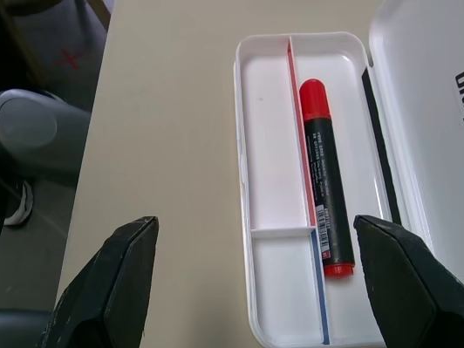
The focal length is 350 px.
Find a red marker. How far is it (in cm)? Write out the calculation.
Position in the image: (324, 177)
Edges: (311, 181), (340, 176)
Apparent size = sqrt((340 - 311)^2 + (181 - 176)^2) = 29 px
True size: about 1.7 cm
Depth = focal length * true size / apparent size = 350 * 1.7 / 29 = 20.5 cm
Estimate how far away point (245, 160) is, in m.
0.209
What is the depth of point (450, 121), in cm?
16.7
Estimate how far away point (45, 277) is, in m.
0.932
